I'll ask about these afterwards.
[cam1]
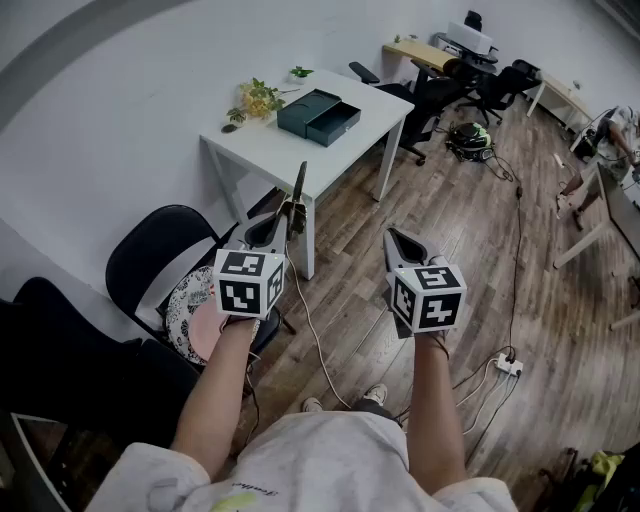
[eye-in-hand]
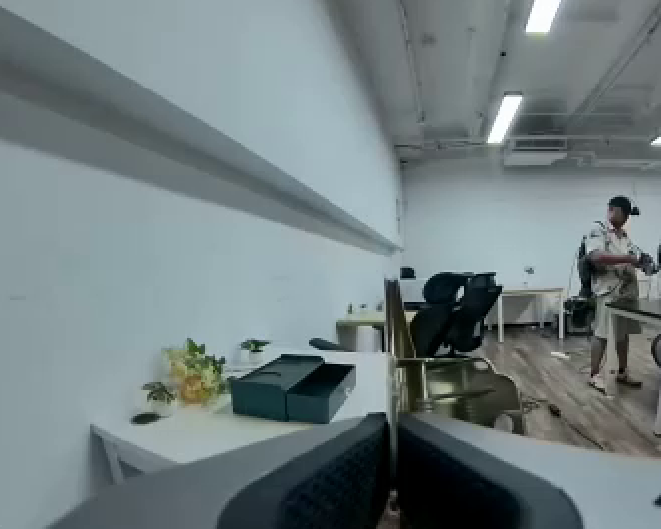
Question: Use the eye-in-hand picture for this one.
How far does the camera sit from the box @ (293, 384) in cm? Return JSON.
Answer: {"result_cm": 66.4}

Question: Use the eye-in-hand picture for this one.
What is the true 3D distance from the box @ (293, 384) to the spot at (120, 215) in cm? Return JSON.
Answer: {"result_cm": 58.9}

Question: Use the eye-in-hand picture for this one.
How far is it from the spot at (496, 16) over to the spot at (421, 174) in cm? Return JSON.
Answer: {"result_cm": 290.2}

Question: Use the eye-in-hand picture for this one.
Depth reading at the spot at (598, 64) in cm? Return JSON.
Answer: {"result_cm": 219.7}

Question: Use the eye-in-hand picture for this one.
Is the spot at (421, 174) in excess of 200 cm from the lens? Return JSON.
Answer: {"result": true}

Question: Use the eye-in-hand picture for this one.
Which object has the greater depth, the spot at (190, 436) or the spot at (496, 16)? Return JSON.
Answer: {"result": "spot at (496, 16)"}

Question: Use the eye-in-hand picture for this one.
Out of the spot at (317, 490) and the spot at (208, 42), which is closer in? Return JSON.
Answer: {"result": "spot at (317, 490)"}

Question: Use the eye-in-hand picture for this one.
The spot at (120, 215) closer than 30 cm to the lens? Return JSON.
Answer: {"result": false}

